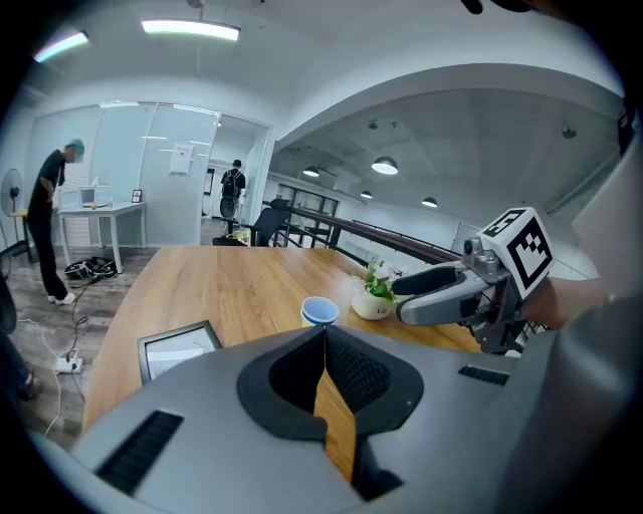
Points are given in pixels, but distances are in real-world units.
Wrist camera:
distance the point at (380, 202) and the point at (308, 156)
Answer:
3.23 meters
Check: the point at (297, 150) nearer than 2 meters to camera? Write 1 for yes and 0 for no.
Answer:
0
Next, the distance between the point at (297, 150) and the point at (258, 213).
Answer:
3.51 meters
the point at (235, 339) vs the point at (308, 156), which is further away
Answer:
the point at (308, 156)
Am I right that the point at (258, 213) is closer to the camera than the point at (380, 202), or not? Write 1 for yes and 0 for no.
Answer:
1
